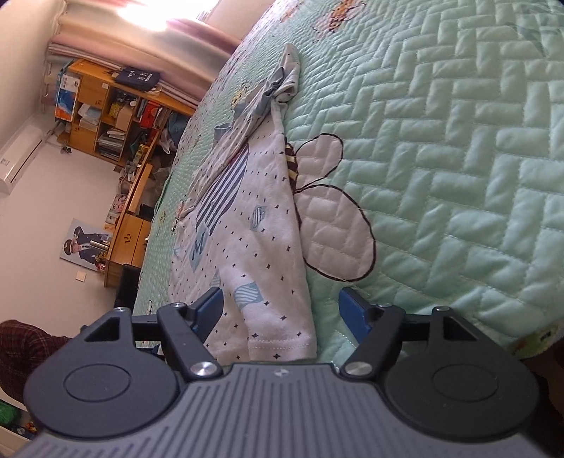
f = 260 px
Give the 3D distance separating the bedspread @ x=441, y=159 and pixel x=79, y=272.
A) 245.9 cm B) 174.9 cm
A
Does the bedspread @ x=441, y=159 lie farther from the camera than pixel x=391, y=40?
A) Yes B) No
B
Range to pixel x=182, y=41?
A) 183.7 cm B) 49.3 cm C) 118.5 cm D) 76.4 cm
A
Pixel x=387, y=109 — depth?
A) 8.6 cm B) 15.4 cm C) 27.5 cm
B
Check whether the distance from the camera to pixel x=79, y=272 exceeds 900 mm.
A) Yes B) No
A
